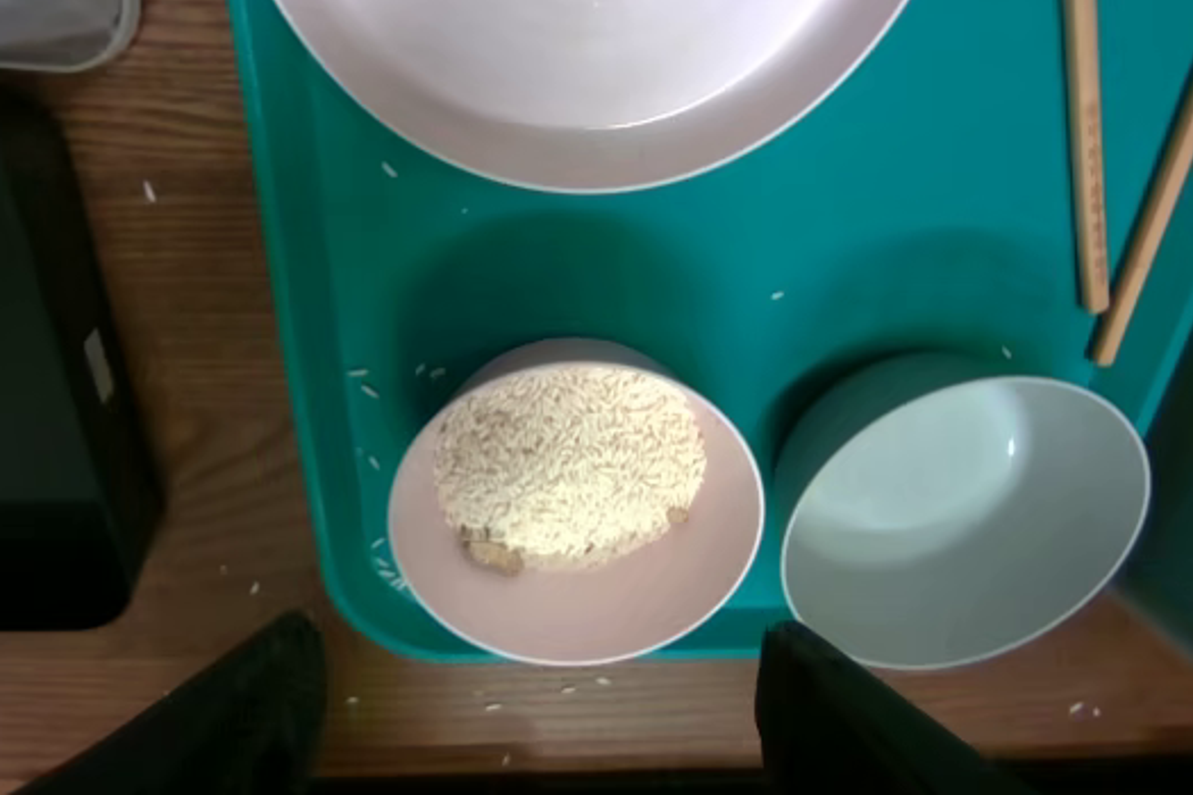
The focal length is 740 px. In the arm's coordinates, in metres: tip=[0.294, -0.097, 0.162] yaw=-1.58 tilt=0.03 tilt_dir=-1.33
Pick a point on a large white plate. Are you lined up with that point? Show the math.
Large white plate: pixel (576, 82)
Going straight down, the gripper lands at: (528, 270)
Offset right in the picture ≈ 0.014 m
Offset up in the picture ≈ 0.059 m
Picture right, in the arm's axes = (cos(yaw), sin(yaw)) = (cos(-1.58), sin(-1.58)) = (-0.009, -1.000)
Picture up, in the arm's axes = (-sin(yaw), cos(yaw)) = (1.000, -0.009)
Move = offset right × picture right + offset up × picture up = 0.014 × (-0.009, -1.000) + 0.059 × (1.000, -0.009) = (0.059, -0.015) m
New position = tip + move = (0.294, -0.097) + (0.059, -0.015) = (0.353, -0.112) m
Length of the move = √(0.059² + (-0.015)²) = 0.061 m
Lined up (within 0.02 m)? 0.061 ≥ 0.02, so no
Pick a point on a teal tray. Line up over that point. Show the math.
Teal tray: pixel (894, 216)
Going straight down, the gripper lands at: (528, 270)
Offset right in the picture ≈ 0.121 m
Offset up in the picture ≈ 0.019 m
Picture right, in the arm's axes = (cos(yaw), sin(yaw)) = (cos(-1.58), sin(-1.58)) = (-0.009, -1.000)
Picture up, in the arm's axes = (-sin(yaw), cos(yaw)) = (1.000, -0.009)
Move = offset right × picture right + offset up × picture up = 0.121 × (-0.009, -1.000) + 0.019 × (1.000, -0.009) = (0.018, -0.121) m
New position = tip + move = (0.294, -0.097) + (0.018, -0.121) = (0.312, -0.218) m
Length of the move = √(0.018² + (-0.121)²) = 0.122 m
Already lined up (within 0.02 m)? 0.122 ≥ 0.02, so no
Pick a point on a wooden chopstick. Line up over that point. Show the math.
Wooden chopstick: pixel (1150, 239)
Going straight down, the gripper lands at: (528, 270)
Offset right in the picture ≈ 0.206 m
Offset up in the picture ≈ 0.014 m
Picture right, in the arm's axes = (cos(yaw), sin(yaw)) = (cos(-1.58), sin(-1.58)) = (-0.009, -1.000)
Picture up, in the arm's axes = (-sin(yaw), cos(yaw)) = (1.000, -0.009)
Move = offset right × picture right + offset up × picture up = 0.206 × (-0.009, -1.000) + 0.014 × (1.000, -0.009) = (0.012, -0.206) m
New position = tip + move = (0.294, -0.097) + (0.012, -0.206) = (0.306, -0.303) m
Length of the move = √(0.012² + (-0.206)²) = 0.206 m
Already lined up (within 0.02 m)? 0.206 ≥ 0.02, so no
